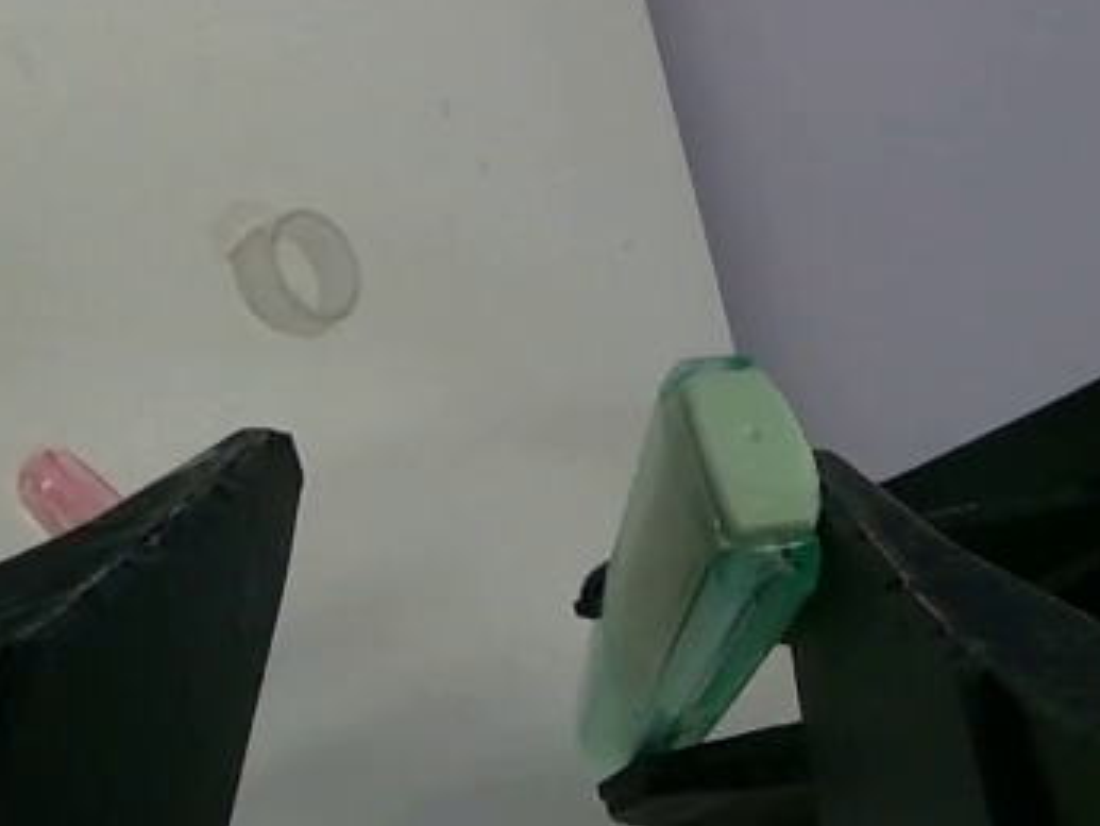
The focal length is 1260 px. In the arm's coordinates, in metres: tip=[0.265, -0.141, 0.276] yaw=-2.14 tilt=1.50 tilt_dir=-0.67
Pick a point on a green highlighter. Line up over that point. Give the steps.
Green highlighter: pixel (715, 553)
Going straight down, the gripper lands at: (526, 467)
Error right in the picture: about -0.004 m
Error up in the picture: about -0.018 m
Picture right, in the arm's axes = (cos(yaw), sin(yaw)) = (cos(-2.14), sin(-2.14)) = (-0.539, -0.842)
Picture up, in the arm's axes = (-sin(yaw), cos(yaw)) = (0.842, -0.539)
Move = error right * picture right + error up * picture up = -0.004 * (-0.539, -0.842) + (-0.018) * (0.842, -0.539) = (-0.013, 0.013) m
Goal = tip + move = (0.265, -0.141) + (-0.013, 0.013) = (0.252, -0.128) m
Distance to move = sqrt((-0.013)^2 + 0.013^2) = 0.018 m
Lined up to begin with (within 0.02 m)? 0.018 < 0.02, so yes
